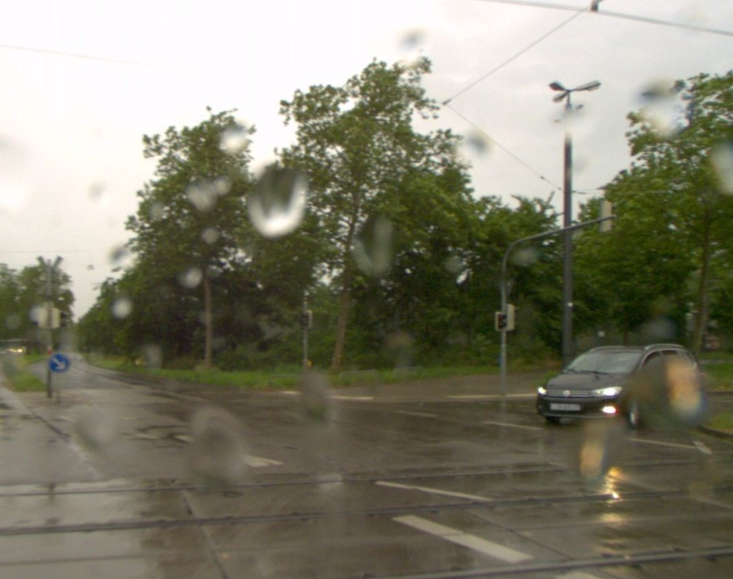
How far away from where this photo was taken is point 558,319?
3792 centimetres

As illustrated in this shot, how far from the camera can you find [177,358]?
44229 mm

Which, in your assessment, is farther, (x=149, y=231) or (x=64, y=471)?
(x=149, y=231)

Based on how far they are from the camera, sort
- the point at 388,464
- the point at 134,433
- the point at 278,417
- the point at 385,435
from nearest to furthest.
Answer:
the point at 388,464 < the point at 134,433 < the point at 385,435 < the point at 278,417

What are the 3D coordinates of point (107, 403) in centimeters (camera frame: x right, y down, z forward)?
(-776, 332, 1739)

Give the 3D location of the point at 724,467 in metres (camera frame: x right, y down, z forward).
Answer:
(5.03, 2.67, 10.30)

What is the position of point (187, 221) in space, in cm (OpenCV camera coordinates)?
(-1046, -392, 3554)

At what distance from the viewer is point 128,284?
146ft

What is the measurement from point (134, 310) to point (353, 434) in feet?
117

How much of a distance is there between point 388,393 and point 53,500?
1796cm

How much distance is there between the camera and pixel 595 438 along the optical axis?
44.8 ft

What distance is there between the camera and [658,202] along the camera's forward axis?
2990 cm

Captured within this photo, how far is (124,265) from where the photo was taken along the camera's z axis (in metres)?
47.1

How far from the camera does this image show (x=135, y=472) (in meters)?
7.66

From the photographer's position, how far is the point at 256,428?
44.3 ft

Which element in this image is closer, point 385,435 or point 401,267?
point 385,435

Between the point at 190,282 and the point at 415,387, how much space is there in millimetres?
20757

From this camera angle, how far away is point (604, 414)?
13.8m

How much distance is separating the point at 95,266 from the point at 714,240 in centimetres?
4047

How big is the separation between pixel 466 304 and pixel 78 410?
24.7 meters

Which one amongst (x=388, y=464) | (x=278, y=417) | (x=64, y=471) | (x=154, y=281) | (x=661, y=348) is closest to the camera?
(x=64, y=471)

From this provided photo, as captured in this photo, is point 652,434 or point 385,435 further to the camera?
point 652,434

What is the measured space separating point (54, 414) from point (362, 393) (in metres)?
12.4
